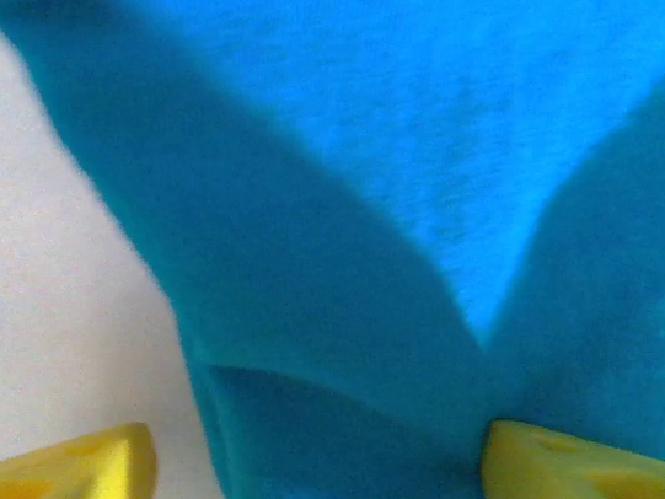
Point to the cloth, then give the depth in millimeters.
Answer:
(408, 157), 85 millimeters

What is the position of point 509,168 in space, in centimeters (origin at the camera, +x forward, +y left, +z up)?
(8.7, -3.1, 1.4)

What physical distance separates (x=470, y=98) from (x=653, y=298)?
0.051 m

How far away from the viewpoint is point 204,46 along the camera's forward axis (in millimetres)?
81

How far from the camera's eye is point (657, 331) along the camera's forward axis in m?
0.093

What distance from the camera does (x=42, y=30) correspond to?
0.079 m

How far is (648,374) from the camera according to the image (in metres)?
0.095

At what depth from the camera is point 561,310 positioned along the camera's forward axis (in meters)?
0.092

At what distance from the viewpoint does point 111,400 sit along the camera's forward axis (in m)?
0.094

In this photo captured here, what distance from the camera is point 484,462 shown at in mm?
94

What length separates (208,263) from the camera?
0.280 feet

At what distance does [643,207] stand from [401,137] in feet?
0.154

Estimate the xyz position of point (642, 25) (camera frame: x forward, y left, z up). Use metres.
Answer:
(0.086, -0.053, 0.038)

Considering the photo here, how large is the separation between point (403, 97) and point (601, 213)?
43 millimetres
